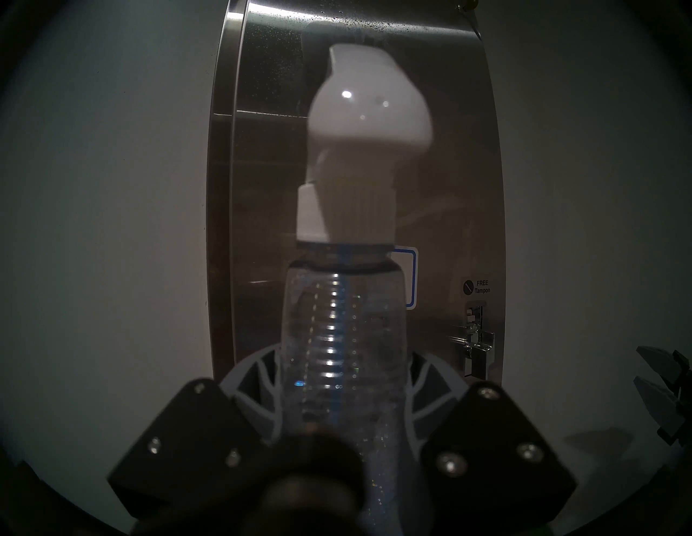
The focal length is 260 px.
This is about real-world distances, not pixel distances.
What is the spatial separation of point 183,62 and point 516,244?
1.617 ft

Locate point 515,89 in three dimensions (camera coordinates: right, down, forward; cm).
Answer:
(31.9, -33.9, 42.2)

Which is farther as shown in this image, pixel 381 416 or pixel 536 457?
pixel 381 416

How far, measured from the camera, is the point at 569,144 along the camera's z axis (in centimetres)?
50.6

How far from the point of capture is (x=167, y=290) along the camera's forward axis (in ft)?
0.67

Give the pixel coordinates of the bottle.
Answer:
(336, 330)

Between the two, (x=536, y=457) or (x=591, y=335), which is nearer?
(x=536, y=457)

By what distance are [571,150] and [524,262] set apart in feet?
1.16

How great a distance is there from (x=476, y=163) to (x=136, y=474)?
0.35 meters

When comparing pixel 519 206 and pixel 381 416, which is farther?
pixel 519 206

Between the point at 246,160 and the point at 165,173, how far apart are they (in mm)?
83

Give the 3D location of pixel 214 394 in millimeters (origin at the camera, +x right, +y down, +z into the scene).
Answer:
(-39, 38, 74)

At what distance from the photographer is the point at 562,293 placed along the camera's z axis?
1.541 ft

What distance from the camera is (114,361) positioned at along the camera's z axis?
0.609 feet

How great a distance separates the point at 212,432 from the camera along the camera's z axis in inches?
2.39

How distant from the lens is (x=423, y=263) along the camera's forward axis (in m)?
0.25

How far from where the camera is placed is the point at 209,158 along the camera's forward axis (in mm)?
208

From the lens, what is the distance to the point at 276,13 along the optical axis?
185mm
